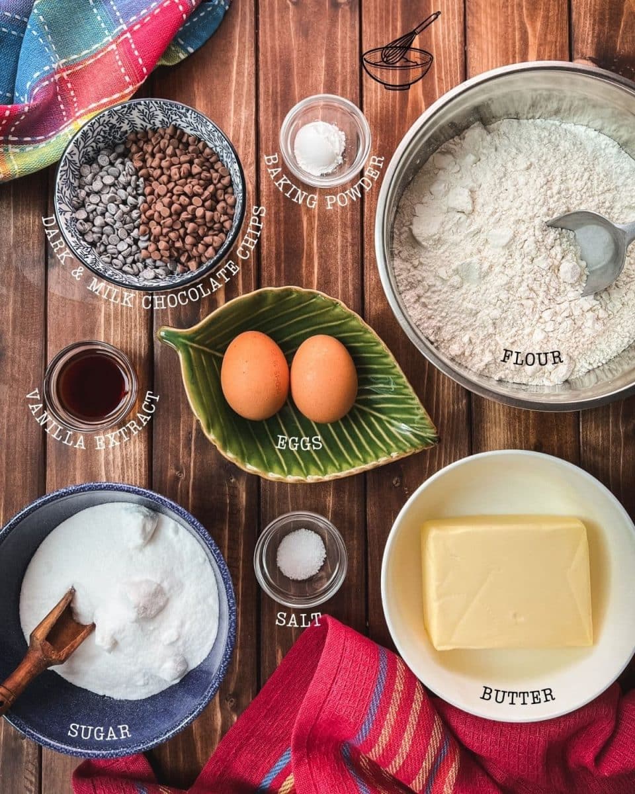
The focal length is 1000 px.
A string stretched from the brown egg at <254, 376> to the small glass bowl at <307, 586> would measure 15.8cm.
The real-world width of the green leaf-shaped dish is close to 12.3cm.
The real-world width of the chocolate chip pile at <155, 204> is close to 10.4cm.
